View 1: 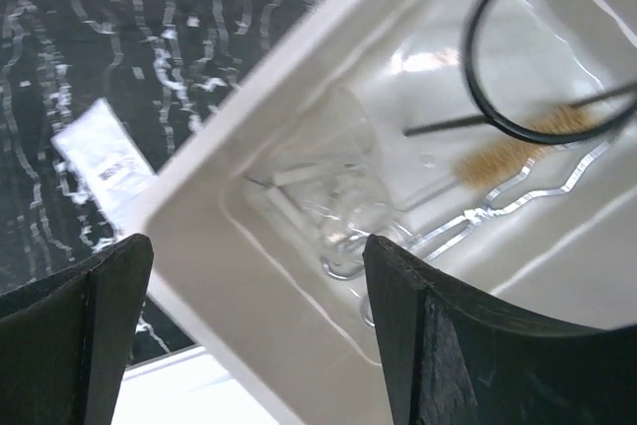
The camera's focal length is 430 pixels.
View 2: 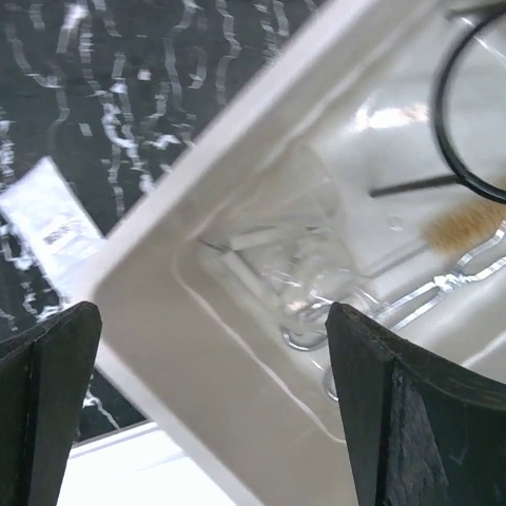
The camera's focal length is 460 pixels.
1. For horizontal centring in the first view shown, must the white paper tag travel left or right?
right
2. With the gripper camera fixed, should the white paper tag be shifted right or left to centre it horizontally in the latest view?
right
